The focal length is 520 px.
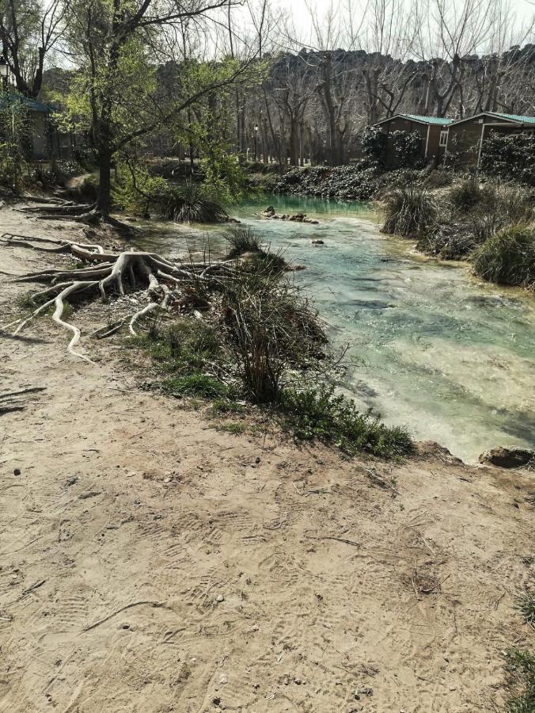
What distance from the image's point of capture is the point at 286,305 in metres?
6.40

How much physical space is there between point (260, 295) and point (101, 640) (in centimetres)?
413

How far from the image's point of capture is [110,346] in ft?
19.4

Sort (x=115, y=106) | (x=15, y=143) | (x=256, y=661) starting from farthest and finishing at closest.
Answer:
(x=15, y=143), (x=115, y=106), (x=256, y=661)

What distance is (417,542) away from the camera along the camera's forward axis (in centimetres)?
337

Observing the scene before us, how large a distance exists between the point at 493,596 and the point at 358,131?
3989 cm

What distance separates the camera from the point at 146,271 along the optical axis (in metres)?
8.47

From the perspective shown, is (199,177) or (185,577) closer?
(185,577)

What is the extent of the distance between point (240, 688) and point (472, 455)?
11.3ft

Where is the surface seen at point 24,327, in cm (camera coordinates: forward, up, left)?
(616, 34, 288)

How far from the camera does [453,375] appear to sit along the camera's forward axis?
21.8 ft

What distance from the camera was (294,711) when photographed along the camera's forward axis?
2238 mm

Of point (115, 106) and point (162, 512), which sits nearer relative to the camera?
point (162, 512)

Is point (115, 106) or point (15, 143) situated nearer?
point (115, 106)

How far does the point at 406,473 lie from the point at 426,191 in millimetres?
14162

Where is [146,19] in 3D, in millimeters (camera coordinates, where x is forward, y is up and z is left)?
(12945, 8403, 3012)

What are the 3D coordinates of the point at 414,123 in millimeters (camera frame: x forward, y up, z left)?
(29344, 13138, -8304)

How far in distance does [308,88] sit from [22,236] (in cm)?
4842

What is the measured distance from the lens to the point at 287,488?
12.3 feet

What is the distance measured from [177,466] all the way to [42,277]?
17.0 ft

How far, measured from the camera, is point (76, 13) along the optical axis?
464 inches

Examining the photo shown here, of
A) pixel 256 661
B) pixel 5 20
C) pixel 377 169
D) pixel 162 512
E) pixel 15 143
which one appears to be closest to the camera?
pixel 256 661

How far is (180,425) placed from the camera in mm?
4383
